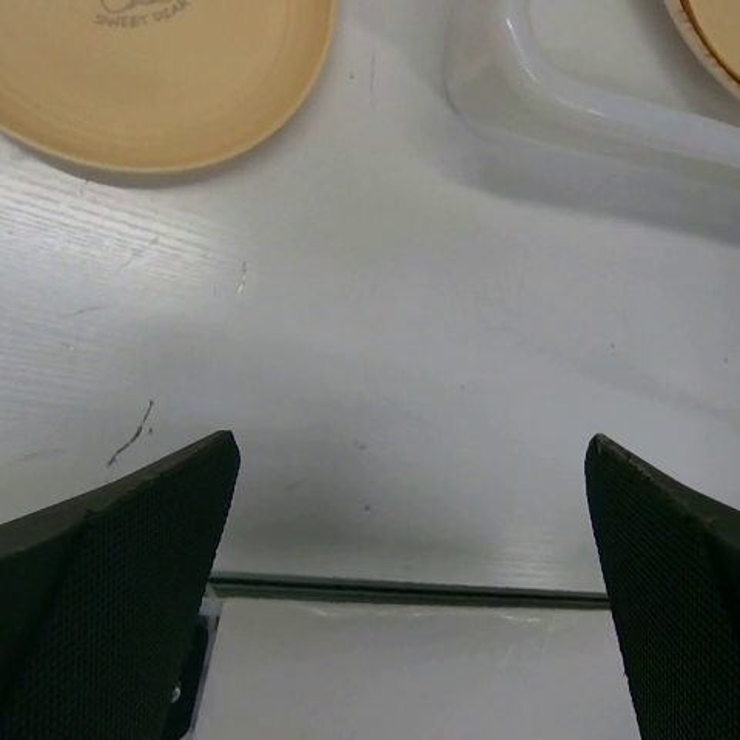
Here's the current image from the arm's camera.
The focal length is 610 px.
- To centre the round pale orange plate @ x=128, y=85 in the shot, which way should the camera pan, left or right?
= left
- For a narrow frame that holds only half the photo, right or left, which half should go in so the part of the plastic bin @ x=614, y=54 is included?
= right
